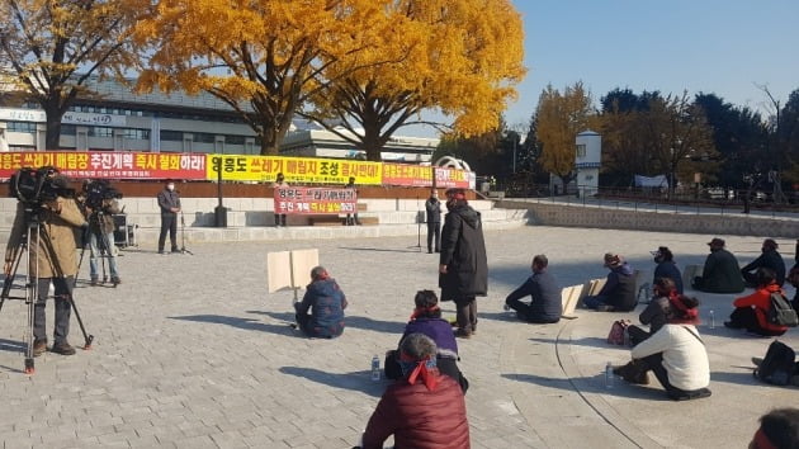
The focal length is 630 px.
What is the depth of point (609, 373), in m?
5.934
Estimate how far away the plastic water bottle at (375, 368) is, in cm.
593.8
